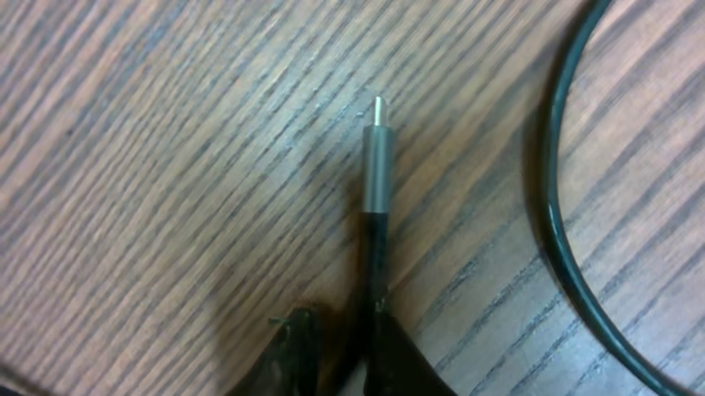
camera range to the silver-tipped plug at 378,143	9.3 cm
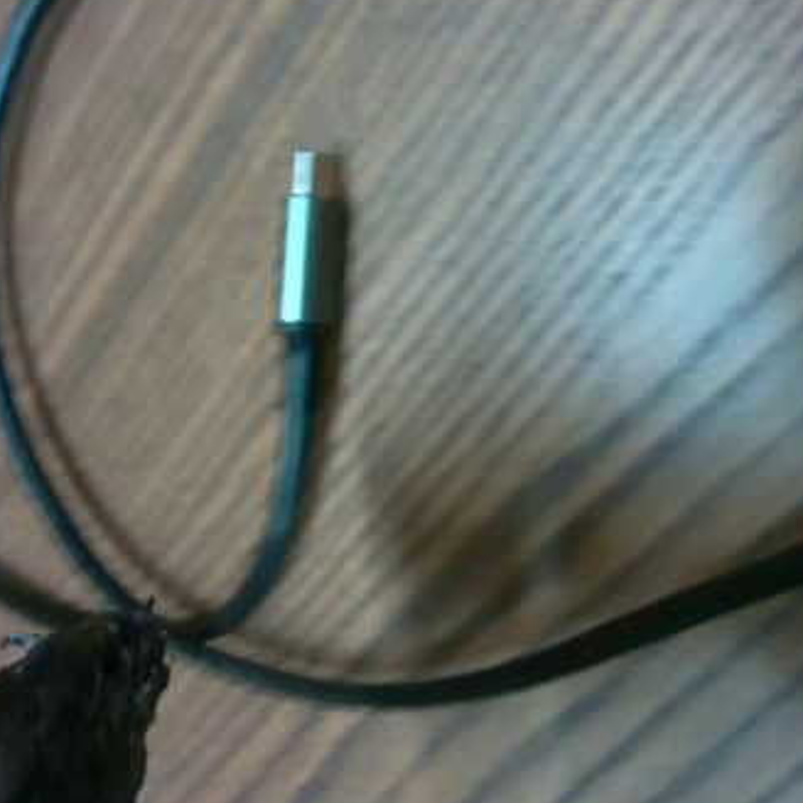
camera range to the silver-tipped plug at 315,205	13.1 cm
